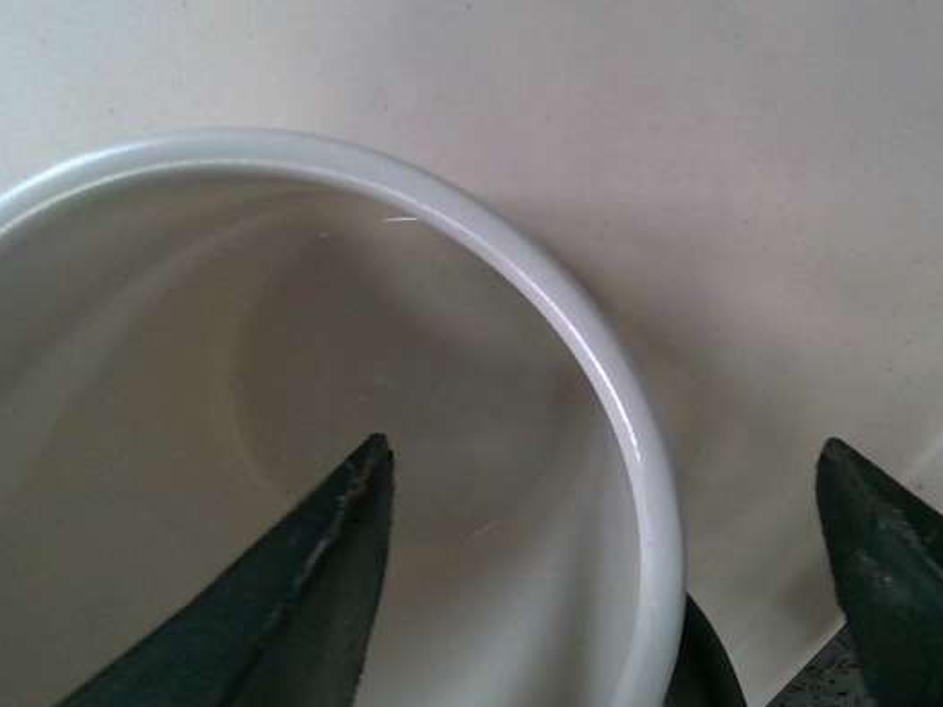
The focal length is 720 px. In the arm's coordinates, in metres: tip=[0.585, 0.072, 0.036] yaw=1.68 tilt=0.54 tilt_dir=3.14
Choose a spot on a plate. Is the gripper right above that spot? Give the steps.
Plate: pixel (796, 100)
Where the gripper would land: (603, 458)
Offset right in the picture ≈ 0.047 m
Offset up in the picture ≈ 0.066 m
Picture right, in the arm's axes = (cos(yaw), sin(yaw)) = (cos(1.68), sin(1.68)) = (-0.109, 0.994)
Picture up, in the arm's axes = (-sin(yaw), cos(yaw)) = (-0.994, -0.109)
Move = offset right * picture right + offset up * picture up = 0.047 * (-0.109, 0.994) + 0.066 * (-0.994, -0.109) = (-0.071, 0.040) m
Target = tip + move = (0.585, 0.072) + (-0.071, 0.040) = (0.514, 0.112) m
Distance to move = sqrt((-0.071)^2 + 0.040^2) = 0.081 m
Lined up (within 0.02 m)? 0.081 >= 0.02, so no
